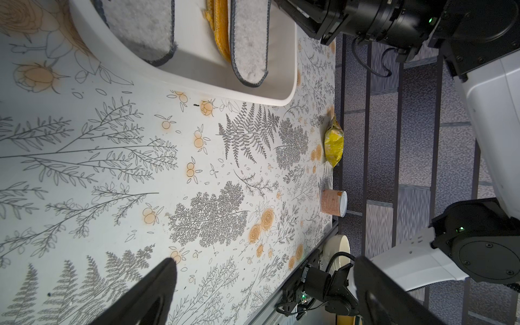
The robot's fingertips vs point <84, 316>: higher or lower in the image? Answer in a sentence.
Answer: The robot's fingertips are higher in the image.
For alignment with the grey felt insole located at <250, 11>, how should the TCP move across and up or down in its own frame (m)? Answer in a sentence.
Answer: To center the grey felt insole located at <250, 11> on the tool axis, the gripper moves 0.015 m left and 0.141 m up.
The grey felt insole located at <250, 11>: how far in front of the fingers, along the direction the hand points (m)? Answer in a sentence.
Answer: Projected onto the approach axis, the distance from the fingertips to the grey felt insole located at <250, 11> comes to 0.221 m.
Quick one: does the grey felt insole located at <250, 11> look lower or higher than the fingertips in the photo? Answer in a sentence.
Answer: In the photo, the grey felt insole located at <250, 11> appears higher than the fingertips.
